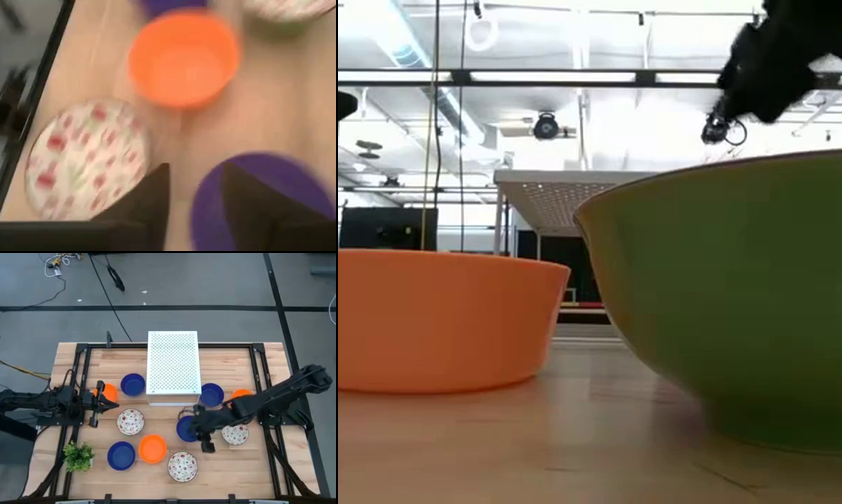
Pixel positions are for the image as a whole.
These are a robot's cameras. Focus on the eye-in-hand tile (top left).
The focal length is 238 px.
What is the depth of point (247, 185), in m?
0.081
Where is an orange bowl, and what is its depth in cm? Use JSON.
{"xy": [184, 58], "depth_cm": 29.5}
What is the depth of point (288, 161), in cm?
19.1
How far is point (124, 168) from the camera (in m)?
0.243
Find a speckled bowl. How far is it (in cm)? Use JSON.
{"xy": [85, 160], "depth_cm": 24.6}
